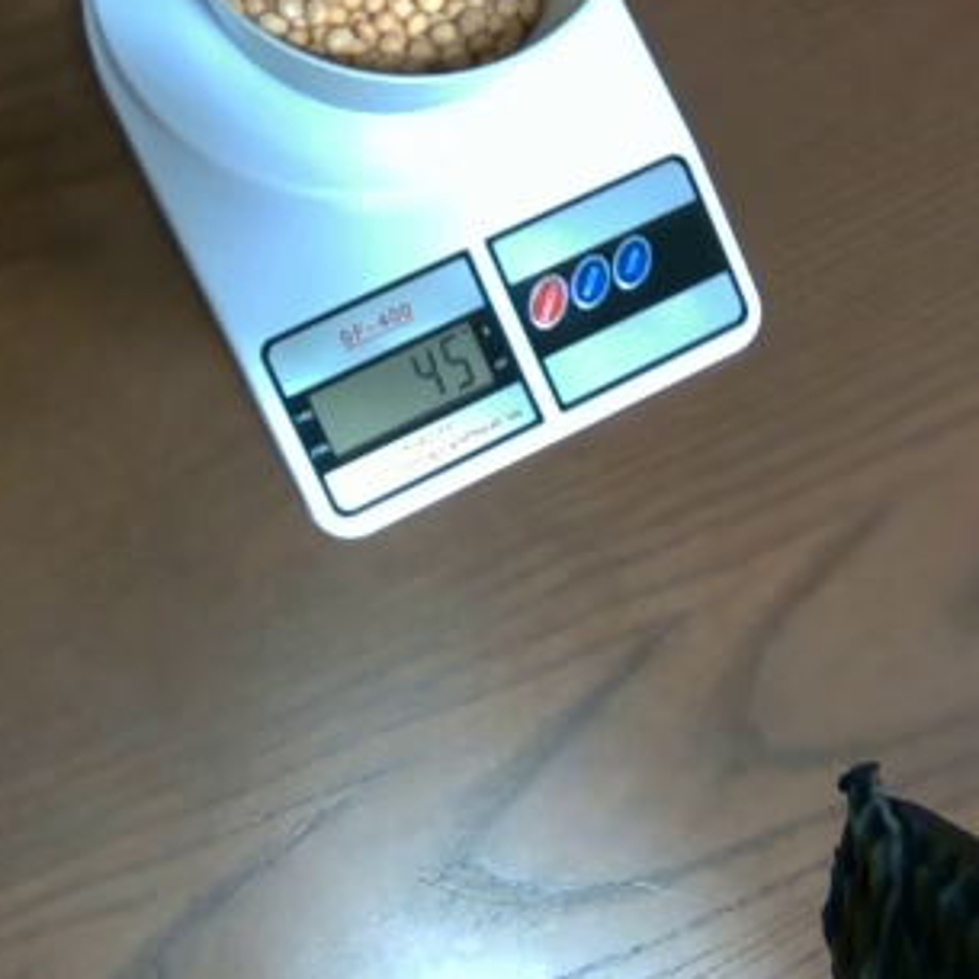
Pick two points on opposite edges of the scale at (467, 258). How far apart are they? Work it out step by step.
Physical size ≈ 15.0 cm
Edge pixels: (184, 246), (634, 27)
Apparent size = sqrt((634 - 184)^2 + (246 - 27)^2) = 500 px
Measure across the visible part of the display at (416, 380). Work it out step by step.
Physical size ≈ 5.1 cm
Edge pixels: (324, 425), (480, 350)
Apparent size = sqrt((480 - 324)^2 + (425 - 350)^2) = 173 px
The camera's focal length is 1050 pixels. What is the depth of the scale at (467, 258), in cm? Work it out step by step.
Depth = focal length * physical size / apparent size = 1050 * 15.0 / 500 = 31.5 cm
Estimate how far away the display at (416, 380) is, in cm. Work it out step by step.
Depth = focal length * physical size / apparent size = 1050 * 5.1 / 173 = 31.0 cm
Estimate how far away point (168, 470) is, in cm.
31.1
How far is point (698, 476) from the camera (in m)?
0.330
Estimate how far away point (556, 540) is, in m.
0.323
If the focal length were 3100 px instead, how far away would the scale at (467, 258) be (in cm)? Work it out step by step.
Depth = focal length * physical size / apparent size = 3100 * 15.0 / 500 = 93.0 cm
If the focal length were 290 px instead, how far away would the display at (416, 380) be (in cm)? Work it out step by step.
Depth = focal length * physical size / apparent size = 290 * 5.1 / 173 = 8.5 cm
